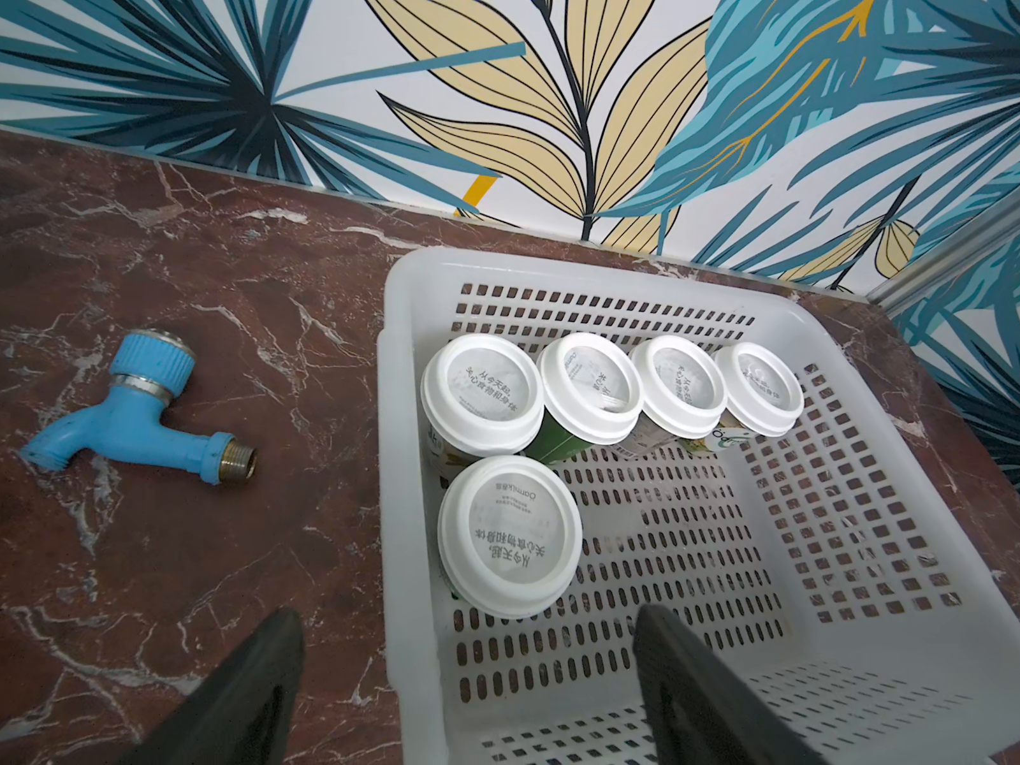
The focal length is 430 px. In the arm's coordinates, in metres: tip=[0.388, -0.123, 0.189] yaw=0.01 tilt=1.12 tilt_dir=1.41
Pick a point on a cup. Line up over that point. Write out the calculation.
Cup: pixel (509, 511)
Spot straight below the gripper: (403, 654)
Error right in the image ≈ 0.054 m
Error up in the image ≈ 0.061 m
Image right, in the arm's axes = (cos(yaw), sin(yaw)) = (cos(0.01), sin(0.01)) = (1.000, 0.010)
Image up, in the arm's axes = (-sin(yaw), cos(yaw)) = (-0.010, 1.000)
Move = error right × image right + error up × image up = 0.054 × (1.000, 0.010) + 0.061 × (-0.010, 1.000) = (0.053, 0.062) m
Goal = tip + move = (0.388, -0.123) + (0.053, 0.062) = (0.441, -0.061) m
Length of the move = √(0.053² + 0.062²) = 0.082 m
Lined up before the move (within 0.02 m)? 0.082 ≥ 0.02, so no
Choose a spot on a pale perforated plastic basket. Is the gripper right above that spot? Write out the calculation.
Pale perforated plastic basket: pixel (797, 540)
Spot straight below the gripper: (403, 654)
Error right in the image ≈ 0.312 m
Error up in the image ≈ 0.082 m
Image right, in the arm's axes = (cos(yaw), sin(yaw)) = (cos(0.01), sin(0.01)) = (1.000, 0.010)
Image up, in the arm's axes = (-sin(yaw), cos(yaw)) = (-0.010, 1.000)
Move = error right × image right + error up × image up = 0.312 × (1.000, 0.010) + 0.082 × (-0.010, 1.000) = (0.311, 0.085) m
Goal = tip + move = (0.388, -0.123) + (0.311, 0.085) = (0.699, -0.038) m
Length of the move = √(0.311² + 0.085²) = 0.322 m
Lined up (within 0.02 m)? 0.322 ≥ 0.02, so no
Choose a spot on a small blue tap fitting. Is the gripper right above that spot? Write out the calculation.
Small blue tap fitting: pixel (118, 428)
Spot straight below the gripper: (403, 654)
Error right in the image ≈ -0.148 m
Error up in the image ≈ 0.102 m
Image right, in the arm's axes = (cos(yaw), sin(yaw)) = (cos(0.01), sin(0.01)) = (1.000, 0.010)
Image up, in the arm's axes = (-sin(yaw), cos(yaw)) = (-0.010, 1.000)
Move = error right × image right + error up × image up = -0.148 × (1.000, 0.010) + 0.102 × (-0.010, 1.000) = (-0.149, 0.101) m
Goal = tip + move = (0.388, -0.123) + (-0.149, 0.101) = (0.239, -0.022) m
Length of the move = √((-0.149)² + 0.101²) = 0.180 m
Lined up (within 0.02 m)? 0.180 ≥ 0.02, so no
